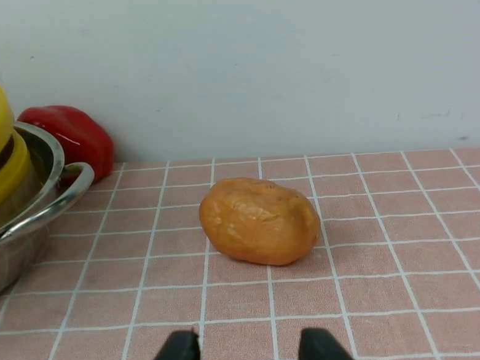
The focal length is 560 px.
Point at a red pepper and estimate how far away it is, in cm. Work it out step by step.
Location: (78, 133)
Edges: (41, 106), (112, 169)
Span in pixels = √((112 - 41)² + (169 - 106)²) = 95 px
Actual span ≈ 8.7 cm
Distance = focal length · actual span / span in pixels = 560 · 8.7 / 95 = 51.3 cm
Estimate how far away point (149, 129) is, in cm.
57.2
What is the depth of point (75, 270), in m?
0.43
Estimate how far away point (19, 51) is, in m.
0.53
